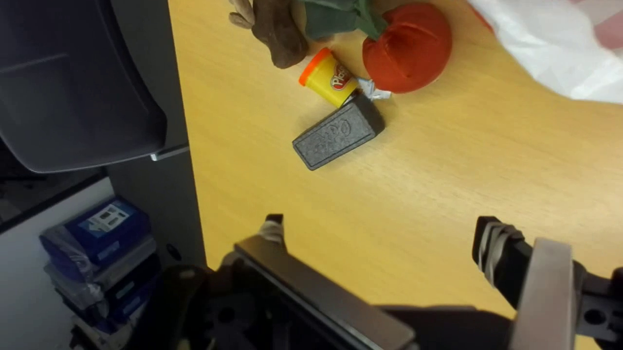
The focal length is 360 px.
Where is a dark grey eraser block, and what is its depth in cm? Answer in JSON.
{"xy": [336, 139], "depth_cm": 44.2}
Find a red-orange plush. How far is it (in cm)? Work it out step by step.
Position in the image: (411, 51)
Endpoints: (365, 67), (450, 29)
Span in pixels = √((450 − 365)² + (67 − 29)²) = 93 px
Physical span ≈ 8.0 cm
Depth = focal length × physical span ÷ span in pixels = 360 × 8.0 ÷ 93 = 31.0 cm
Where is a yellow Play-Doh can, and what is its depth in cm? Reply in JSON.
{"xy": [332, 82], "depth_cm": 39.2}
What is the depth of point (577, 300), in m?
0.090
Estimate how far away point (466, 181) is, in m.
0.408
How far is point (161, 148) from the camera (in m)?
0.780
